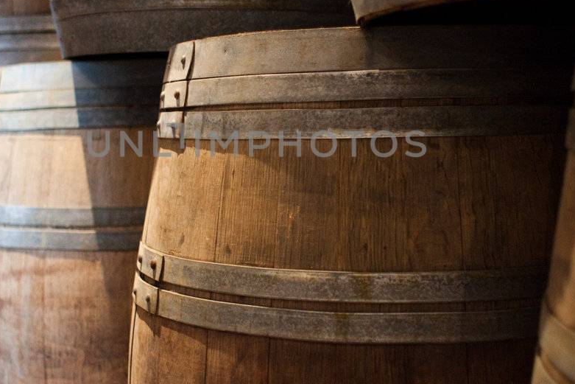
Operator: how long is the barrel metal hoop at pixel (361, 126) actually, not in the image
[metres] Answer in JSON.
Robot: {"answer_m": 0.53}
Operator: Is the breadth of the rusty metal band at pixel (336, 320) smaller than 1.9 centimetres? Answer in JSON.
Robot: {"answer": false}
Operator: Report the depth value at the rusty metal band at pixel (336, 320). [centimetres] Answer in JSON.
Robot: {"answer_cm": 162}
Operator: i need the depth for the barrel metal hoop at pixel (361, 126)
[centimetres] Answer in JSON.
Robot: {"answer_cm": 164}
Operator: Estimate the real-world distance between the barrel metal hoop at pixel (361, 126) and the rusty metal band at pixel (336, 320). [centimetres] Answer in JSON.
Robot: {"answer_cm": 25}
